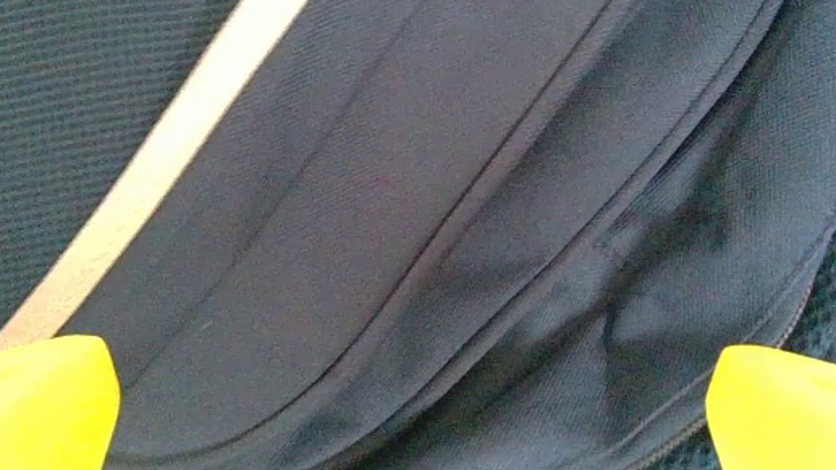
<question>Calculate the end-effector-frame translation, excluding approach, that aligns the gripper with the bag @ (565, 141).</question>
<answer>right by 35 millimeters, up by 10 millimeters</answer>
<question>How far forward until the jaws are level with the bag?</question>
<answer>about 63 millimeters</answer>
